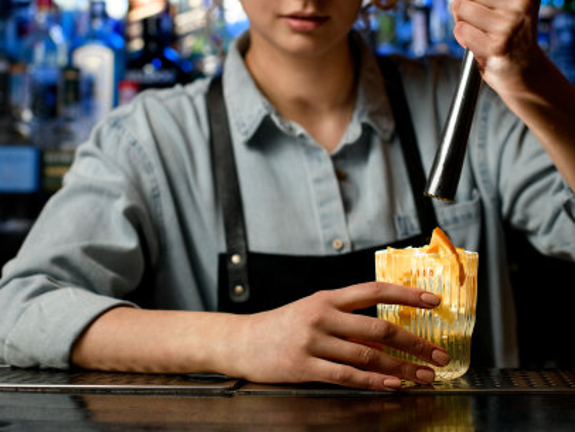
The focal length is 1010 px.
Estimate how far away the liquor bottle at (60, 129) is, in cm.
231.6
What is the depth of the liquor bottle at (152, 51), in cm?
236.1
